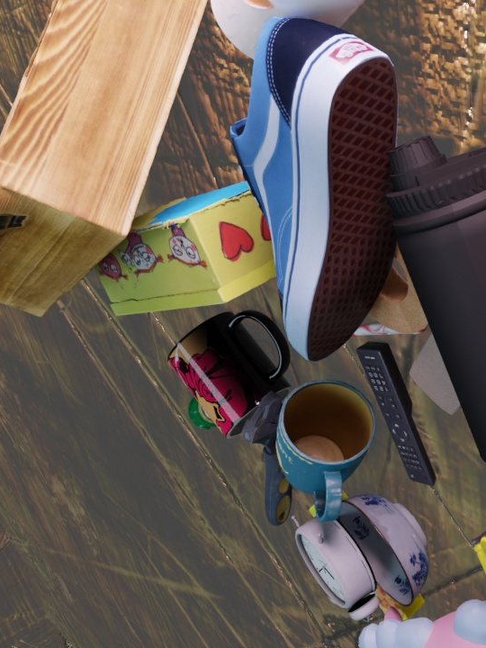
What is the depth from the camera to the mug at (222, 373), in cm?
81.6
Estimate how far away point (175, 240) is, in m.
0.659
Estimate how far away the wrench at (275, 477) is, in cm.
87.5
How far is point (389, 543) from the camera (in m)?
0.751
